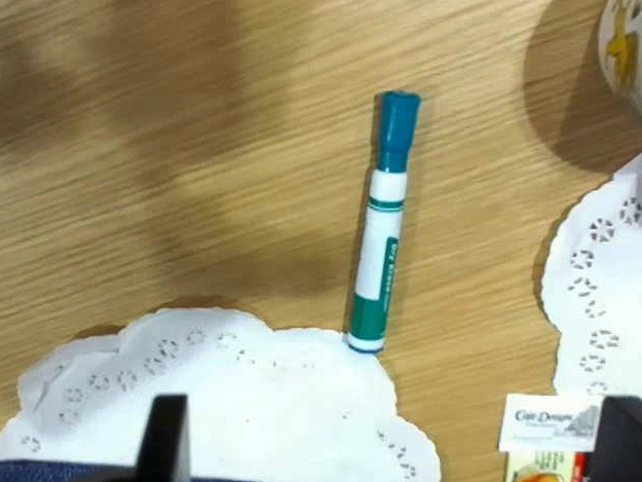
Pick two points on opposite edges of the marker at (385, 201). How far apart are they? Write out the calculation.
Actual size ≈ 12.9 cm
Endpoints: (364, 351), (402, 92)
Size in the image = √((402 − 364)² + (351 − 92)²) = 262 px
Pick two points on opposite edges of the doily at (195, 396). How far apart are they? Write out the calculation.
Actual size ≈ 22.8 cm
Endpoints: (26, 372), (421, 430)
Size in the image = √((421 − 26)² + (430 − 372)²) = 399 px
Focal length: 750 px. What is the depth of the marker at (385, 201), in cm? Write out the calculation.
Distance from the camera = focal length × actual size ÷ size in the image = 750 × 12.9 ÷ 262 = 36.9 cm
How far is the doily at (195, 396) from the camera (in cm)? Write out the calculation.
Distance from the camera = focal length × actual size ÷ size in the image = 750 × 22.8 ÷ 399 = 42.9 cm
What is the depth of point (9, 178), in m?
0.373
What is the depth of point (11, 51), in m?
0.343
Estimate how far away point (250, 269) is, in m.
0.391
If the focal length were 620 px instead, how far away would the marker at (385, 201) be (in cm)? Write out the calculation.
Distance from the camera = focal length × actual size ÷ size in the image = 620 × 12.9 ÷ 262 = 30.5 cm
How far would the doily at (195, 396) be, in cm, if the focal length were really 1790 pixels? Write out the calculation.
Distance from the camera = focal length × actual size ÷ size in the image = 1790 × 22.8 ÷ 399 = 102.3 cm
